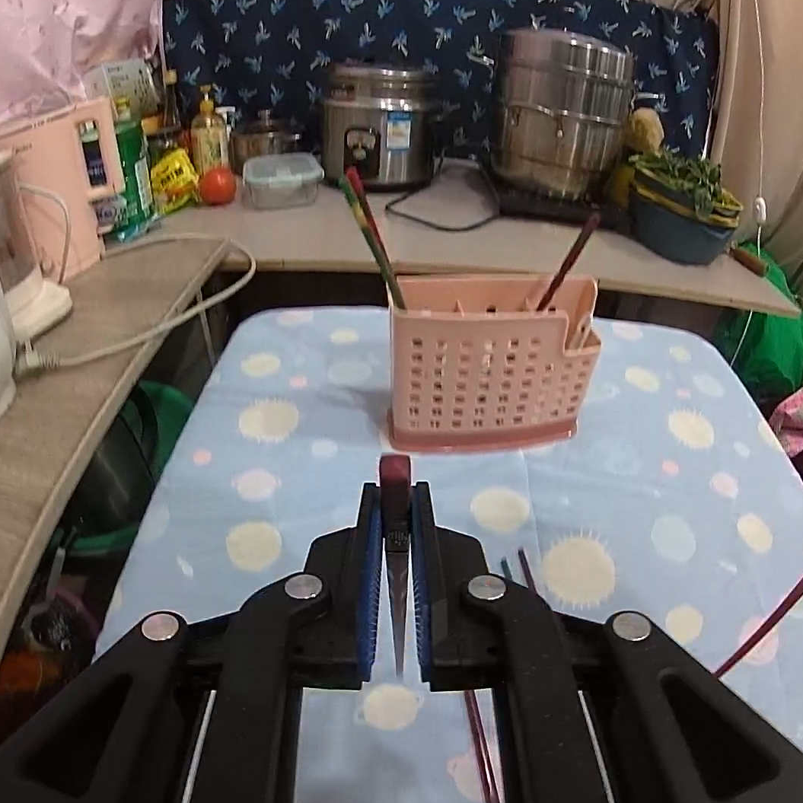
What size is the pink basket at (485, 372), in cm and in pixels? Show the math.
Actual size: about 15.8 cm
Opposite edges: (495, 276), (495, 449)
Size in the image = 449 - 276 = 173 px
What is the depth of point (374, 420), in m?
0.458
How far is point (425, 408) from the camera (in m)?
0.398
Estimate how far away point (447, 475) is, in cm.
40.3
